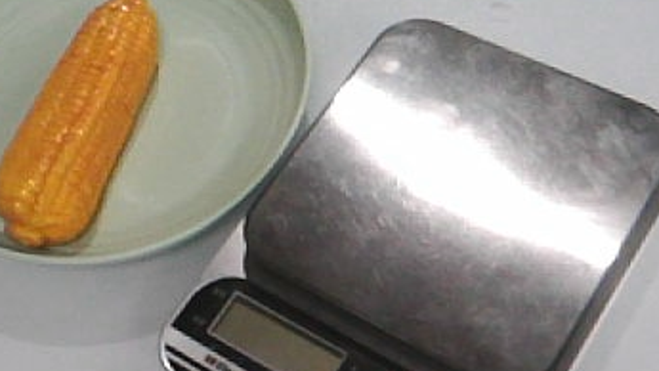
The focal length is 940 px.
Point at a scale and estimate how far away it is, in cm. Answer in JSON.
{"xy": [403, 297], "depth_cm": 36.2}
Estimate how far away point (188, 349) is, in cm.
37.7
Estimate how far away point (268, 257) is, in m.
0.378
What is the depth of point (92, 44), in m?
0.431
